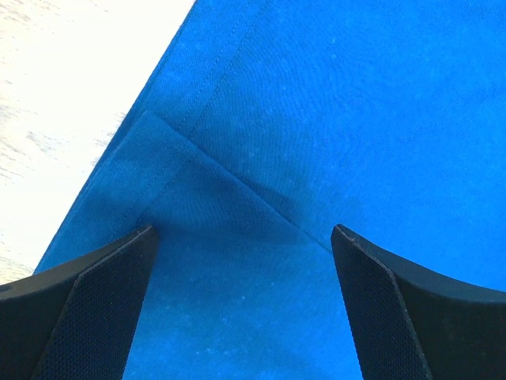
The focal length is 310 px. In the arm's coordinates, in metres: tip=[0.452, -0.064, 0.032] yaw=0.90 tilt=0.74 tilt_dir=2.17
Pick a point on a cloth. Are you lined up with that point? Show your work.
Cloth: pixel (285, 120)
Going straight down, the gripper lands at: (236, 225)
Gap right in the picture ≈ 0.025 m
Gap up in the picture ≈ 0.053 m
Picture right, in the arm's axes = (cos(yaw), sin(yaw)) = (cos(0.90), sin(0.90)) = (0.622, 0.783)
Picture up, in the arm's axes = (-sin(yaw), cos(yaw)) = (-0.783, 0.622)
Move = gap right × picture right + gap up × picture up = 0.025 × (0.622, 0.783) + 0.053 × (-0.783, 0.622) = (-0.026, 0.053) m
Goal = tip + move = (0.452, -0.064) + (-0.026, 0.053) = (0.426, -0.011) m
Distance to move = √((-0.026)² + 0.053²) = 0.059 m
Lined up (within 0.02 m)? 0.059 ≥ 0.02, so no
